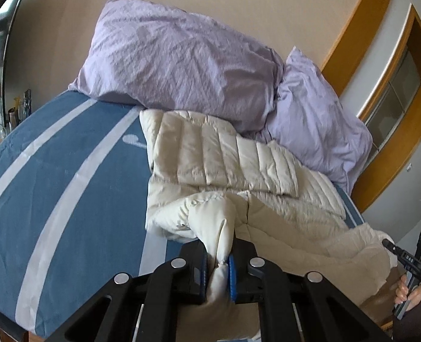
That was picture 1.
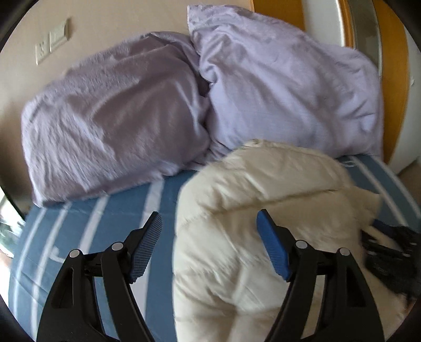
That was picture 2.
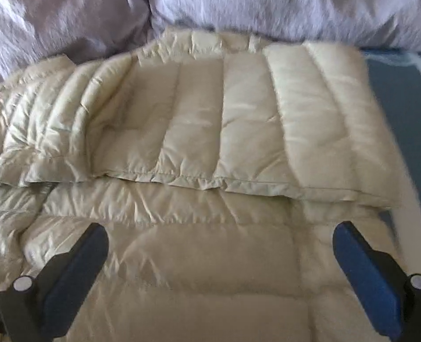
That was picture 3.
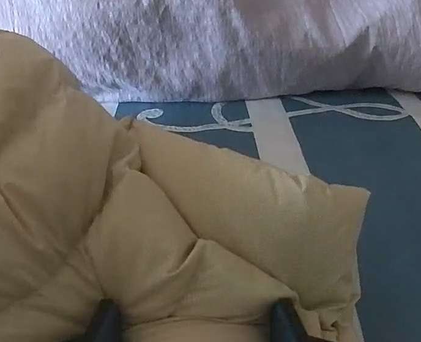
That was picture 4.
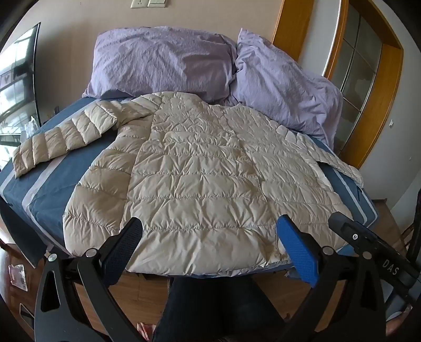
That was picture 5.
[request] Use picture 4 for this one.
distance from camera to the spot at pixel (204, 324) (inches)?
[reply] 4.1 in
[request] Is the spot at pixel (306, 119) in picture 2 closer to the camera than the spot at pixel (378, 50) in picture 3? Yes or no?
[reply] yes
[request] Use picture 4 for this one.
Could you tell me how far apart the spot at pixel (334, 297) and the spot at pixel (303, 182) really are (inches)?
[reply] 1.5 in
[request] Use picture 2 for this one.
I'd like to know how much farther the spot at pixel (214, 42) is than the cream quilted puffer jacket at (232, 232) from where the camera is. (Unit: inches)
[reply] 5.6 in
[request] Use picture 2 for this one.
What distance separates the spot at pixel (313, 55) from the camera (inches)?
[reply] 8.3 in
